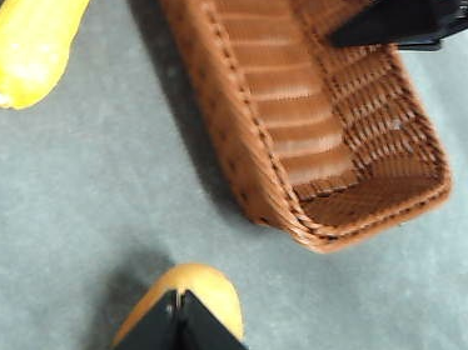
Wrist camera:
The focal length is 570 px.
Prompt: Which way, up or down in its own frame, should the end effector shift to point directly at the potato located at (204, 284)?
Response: Down

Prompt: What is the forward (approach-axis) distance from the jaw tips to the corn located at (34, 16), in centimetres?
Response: About 18.9 cm

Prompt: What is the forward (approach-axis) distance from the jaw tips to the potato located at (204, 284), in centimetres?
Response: About 12.8 cm

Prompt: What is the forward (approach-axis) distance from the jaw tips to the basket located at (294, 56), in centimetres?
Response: About 34.9 cm

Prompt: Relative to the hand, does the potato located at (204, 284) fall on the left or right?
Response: Right

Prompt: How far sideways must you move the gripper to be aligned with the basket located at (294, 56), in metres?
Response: Right by 0.093 m

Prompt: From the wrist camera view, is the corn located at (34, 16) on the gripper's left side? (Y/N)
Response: Y

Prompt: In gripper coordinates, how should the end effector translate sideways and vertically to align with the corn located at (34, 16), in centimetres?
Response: Left by 7.3 cm; up by 5.5 cm

